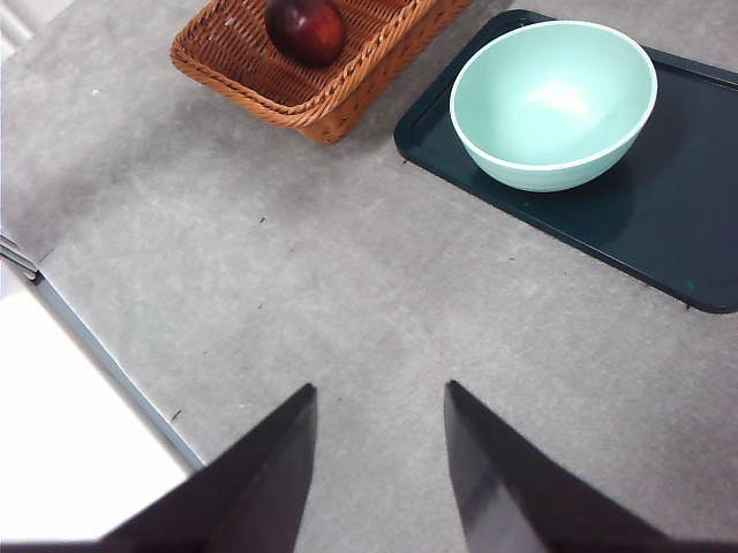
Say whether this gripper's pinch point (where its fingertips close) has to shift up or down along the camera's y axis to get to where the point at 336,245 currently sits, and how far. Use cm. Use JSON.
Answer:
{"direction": "up", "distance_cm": 5.1}

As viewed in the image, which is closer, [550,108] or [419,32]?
[550,108]

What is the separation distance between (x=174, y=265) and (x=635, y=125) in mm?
342

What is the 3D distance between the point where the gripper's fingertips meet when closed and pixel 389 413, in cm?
20.0

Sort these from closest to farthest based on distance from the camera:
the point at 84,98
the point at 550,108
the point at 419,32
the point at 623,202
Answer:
the point at 623,202 → the point at 550,108 → the point at 419,32 → the point at 84,98

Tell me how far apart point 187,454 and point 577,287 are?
271 millimetres

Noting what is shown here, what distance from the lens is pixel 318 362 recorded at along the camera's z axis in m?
0.344

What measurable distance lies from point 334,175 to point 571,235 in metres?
0.186

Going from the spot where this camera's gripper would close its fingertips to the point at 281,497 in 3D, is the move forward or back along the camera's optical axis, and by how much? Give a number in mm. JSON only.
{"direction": "back", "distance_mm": 31}

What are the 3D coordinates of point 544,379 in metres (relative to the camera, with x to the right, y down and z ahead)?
(0.096, 0.060, 0.300)

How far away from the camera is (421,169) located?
1.293 feet

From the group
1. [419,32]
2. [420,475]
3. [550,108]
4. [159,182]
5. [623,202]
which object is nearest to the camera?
[420,475]

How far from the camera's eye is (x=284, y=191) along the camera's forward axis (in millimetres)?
421

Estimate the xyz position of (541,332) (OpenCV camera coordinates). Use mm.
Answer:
(98, 35, 313)

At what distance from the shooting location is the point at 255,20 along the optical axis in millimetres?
481

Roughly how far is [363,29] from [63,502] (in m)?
0.437

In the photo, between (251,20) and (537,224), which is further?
(251,20)

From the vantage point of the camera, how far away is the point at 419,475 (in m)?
0.296

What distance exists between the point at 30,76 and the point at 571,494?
0.740 m

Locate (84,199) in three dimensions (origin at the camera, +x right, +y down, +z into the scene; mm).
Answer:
(-271, -70, 483)

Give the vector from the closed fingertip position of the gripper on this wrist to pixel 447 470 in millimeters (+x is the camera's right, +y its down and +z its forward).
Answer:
(38, 80, 169)

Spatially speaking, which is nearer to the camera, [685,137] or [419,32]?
[685,137]

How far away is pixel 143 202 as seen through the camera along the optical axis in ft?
1.511

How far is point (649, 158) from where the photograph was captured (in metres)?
0.343

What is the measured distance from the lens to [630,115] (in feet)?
1.051

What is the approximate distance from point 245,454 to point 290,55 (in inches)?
16.97

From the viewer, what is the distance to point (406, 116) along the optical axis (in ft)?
1.362
